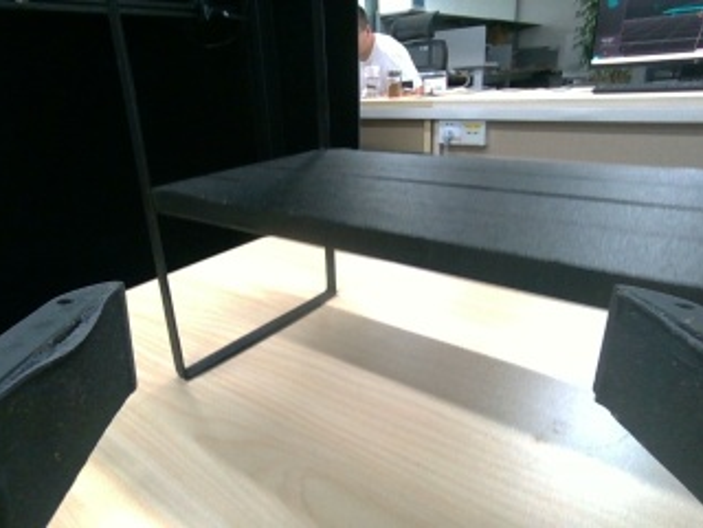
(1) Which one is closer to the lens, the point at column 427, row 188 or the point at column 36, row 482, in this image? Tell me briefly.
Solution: The point at column 36, row 482 is the nearer one.
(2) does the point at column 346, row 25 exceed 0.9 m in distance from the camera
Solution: yes
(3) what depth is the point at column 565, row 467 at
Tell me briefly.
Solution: Depth: 0.297 m.
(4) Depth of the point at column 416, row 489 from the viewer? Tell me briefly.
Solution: It's about 0.280 m away.
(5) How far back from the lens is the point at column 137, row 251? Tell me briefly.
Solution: Its depth is about 1.361 m.
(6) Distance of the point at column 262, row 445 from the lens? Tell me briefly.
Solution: Looks like 0.312 m.
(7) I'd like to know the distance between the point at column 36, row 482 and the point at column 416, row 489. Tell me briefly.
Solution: approx 0.254 m
